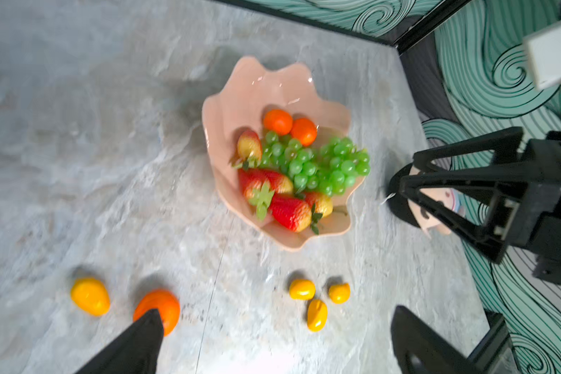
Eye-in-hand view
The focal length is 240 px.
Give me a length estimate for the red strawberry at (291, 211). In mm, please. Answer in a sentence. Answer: The length of the red strawberry at (291, 211) is about 55 millimetres.
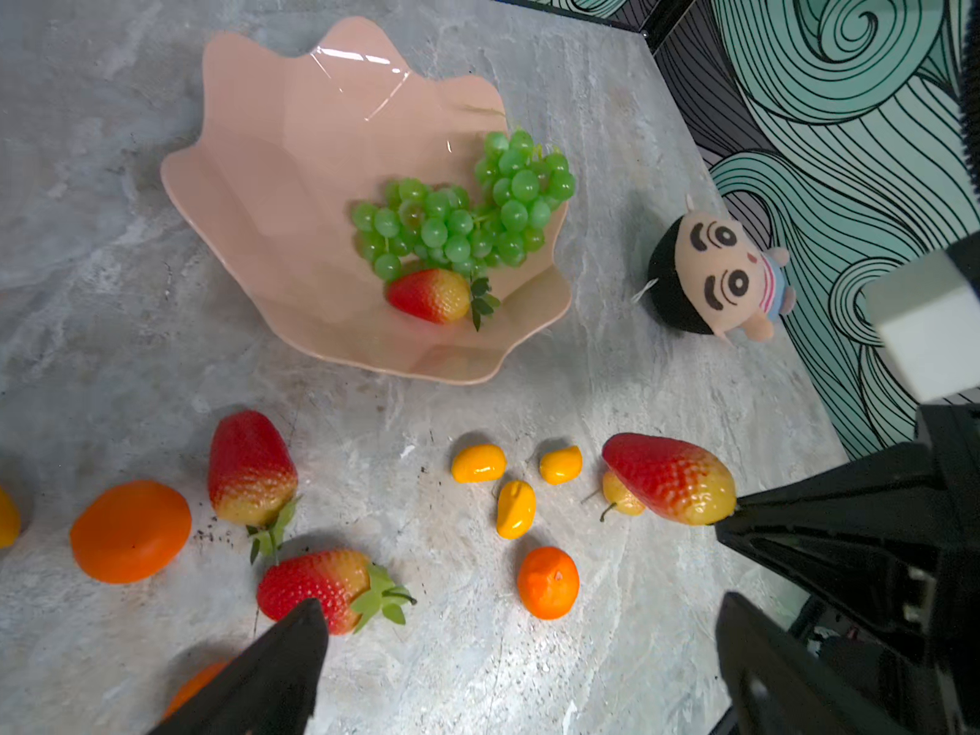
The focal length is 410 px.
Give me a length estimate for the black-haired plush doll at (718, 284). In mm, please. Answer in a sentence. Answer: The length of the black-haired plush doll at (718, 284) is about 140 millimetres.
